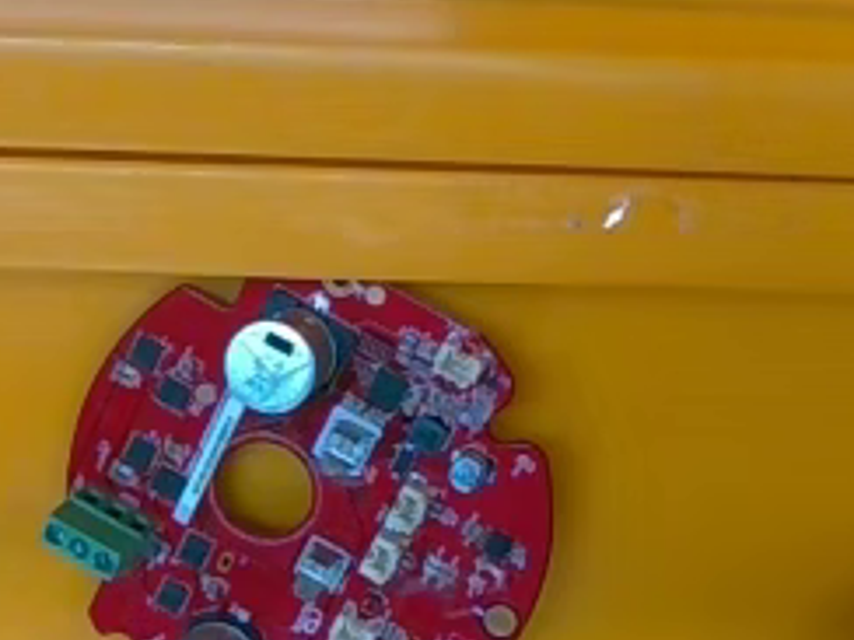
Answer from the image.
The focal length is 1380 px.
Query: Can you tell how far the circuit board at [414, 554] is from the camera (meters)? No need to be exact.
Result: 0.25
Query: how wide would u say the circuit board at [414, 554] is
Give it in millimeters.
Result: 92
